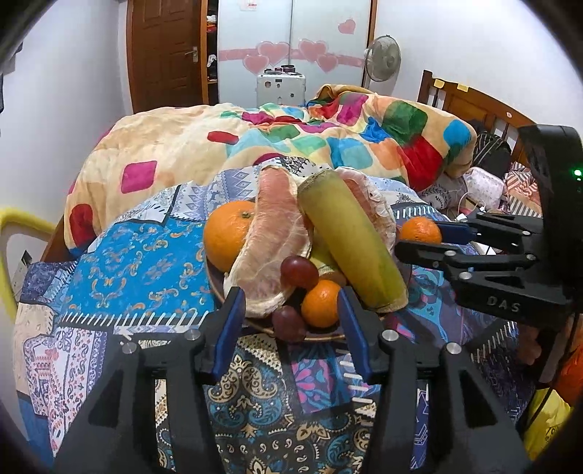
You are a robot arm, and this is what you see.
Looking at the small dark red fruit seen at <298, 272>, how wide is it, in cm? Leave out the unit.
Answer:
2.6
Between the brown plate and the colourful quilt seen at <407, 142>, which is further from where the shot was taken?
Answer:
colourful quilt
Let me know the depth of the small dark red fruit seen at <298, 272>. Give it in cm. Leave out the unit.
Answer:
13.9
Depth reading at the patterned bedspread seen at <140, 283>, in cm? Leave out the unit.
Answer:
17.9
